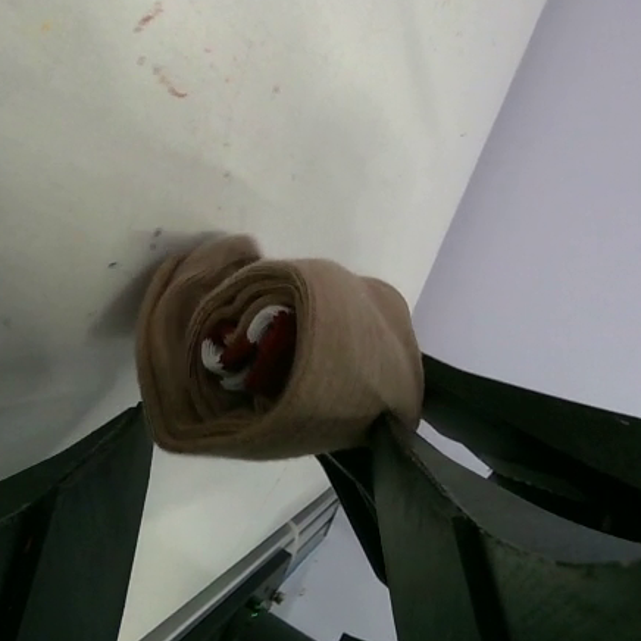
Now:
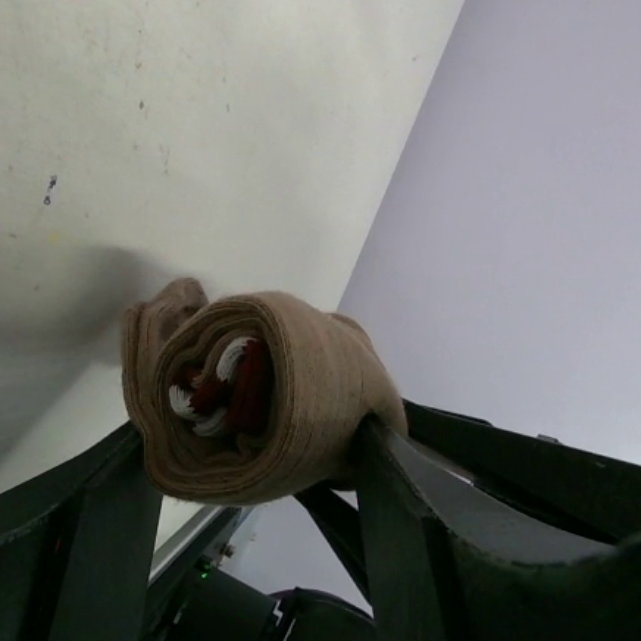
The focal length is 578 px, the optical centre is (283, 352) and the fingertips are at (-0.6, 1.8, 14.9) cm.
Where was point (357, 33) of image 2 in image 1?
[407, 106]
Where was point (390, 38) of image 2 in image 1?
[438, 112]
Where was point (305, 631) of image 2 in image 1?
out of view
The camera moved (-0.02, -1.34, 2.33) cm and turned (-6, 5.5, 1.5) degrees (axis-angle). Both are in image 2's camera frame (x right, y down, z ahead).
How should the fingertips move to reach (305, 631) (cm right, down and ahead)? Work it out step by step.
In image 1: out of view, so can't triangulate
Depth ≈ 33.8 cm
Right of the camera ≈ 1.3 cm
Down from the camera ≈ 16.5 cm
From the fingertips = (right, down, depth) − fingertips = (1.3, 16.5, 33.8) − (-0.6, 1.8, 14.9) = (1.9, 14.7, 18.9) cm
Would closing now pinch that exact spot? no
